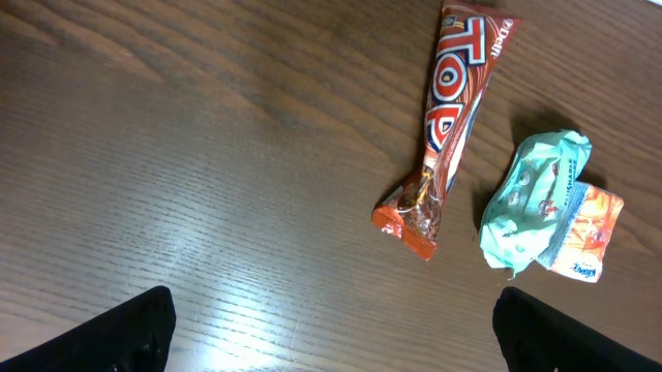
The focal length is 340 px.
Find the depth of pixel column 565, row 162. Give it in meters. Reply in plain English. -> From the viewpoint of this photo, pixel column 565, row 162 is 0.234 meters away.
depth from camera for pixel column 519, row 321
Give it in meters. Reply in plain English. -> Relative to the camera, pixel column 519, row 321 sits at a depth of 0.082 meters.
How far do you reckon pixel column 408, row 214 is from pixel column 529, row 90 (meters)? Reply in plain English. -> A straight line from pixel column 408, row 214 to pixel column 529, row 90 would be 0.141 meters long.
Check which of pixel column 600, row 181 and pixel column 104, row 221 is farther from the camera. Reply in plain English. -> Between pixel column 600, row 181 and pixel column 104, row 221, the object deeper in the scene is pixel column 600, row 181.
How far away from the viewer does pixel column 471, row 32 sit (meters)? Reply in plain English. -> In camera coordinates, pixel column 471, row 32 has a depth of 0.216 meters.
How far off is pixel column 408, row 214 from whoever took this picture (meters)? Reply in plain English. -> From the look of it, pixel column 408, row 214 is 0.235 meters from the camera.
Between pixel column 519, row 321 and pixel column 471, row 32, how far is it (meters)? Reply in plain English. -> A straight line from pixel column 471, row 32 to pixel column 519, row 321 would be 0.193 meters long.
